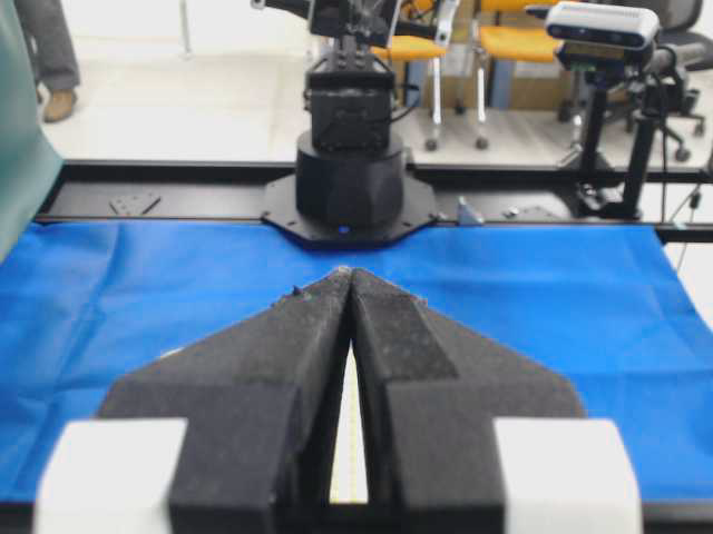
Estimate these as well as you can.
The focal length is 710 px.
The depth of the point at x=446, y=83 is 3.4 metres.
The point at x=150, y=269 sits 0.7 metres from the camera.
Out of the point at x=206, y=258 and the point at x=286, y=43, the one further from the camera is the point at x=286, y=43.
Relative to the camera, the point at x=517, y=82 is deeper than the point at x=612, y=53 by 2.7 metres.
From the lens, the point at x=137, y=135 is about 3.2 metres away.
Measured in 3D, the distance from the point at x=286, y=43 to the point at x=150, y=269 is 3.7 metres.
